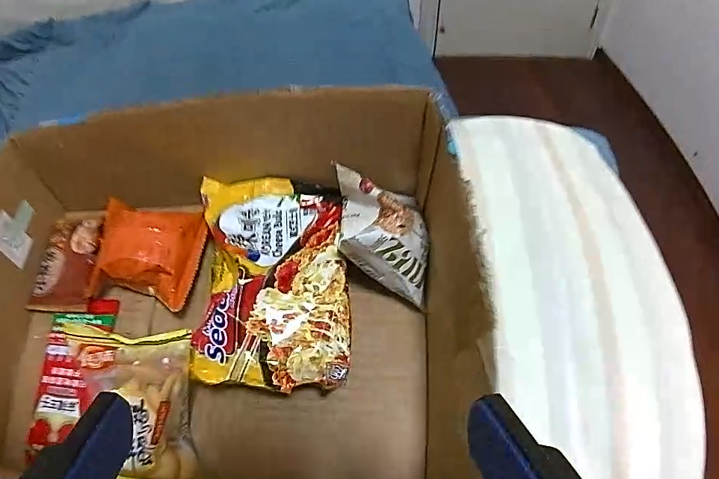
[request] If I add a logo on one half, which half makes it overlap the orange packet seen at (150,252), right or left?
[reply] Left
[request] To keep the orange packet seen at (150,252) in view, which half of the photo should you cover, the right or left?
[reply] Right
